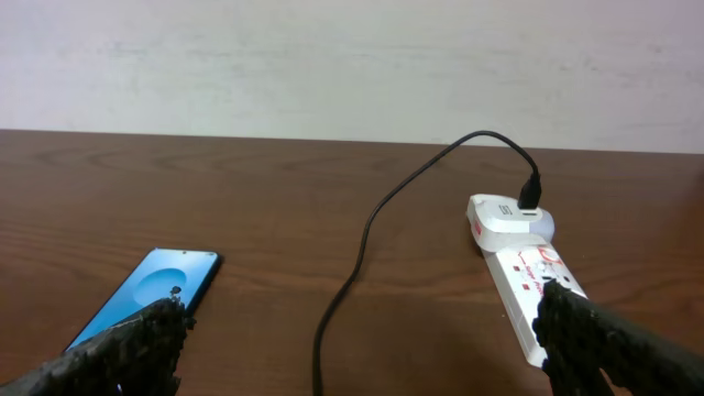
How long is a straight line from the fingertips to the phone? I need it in mm. Digits only.
285

